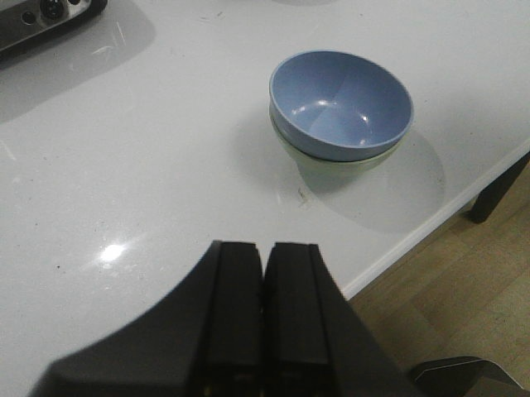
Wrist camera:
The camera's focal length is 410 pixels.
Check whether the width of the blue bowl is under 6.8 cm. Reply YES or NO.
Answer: NO
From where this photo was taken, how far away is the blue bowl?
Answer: Close to 43.0 cm.
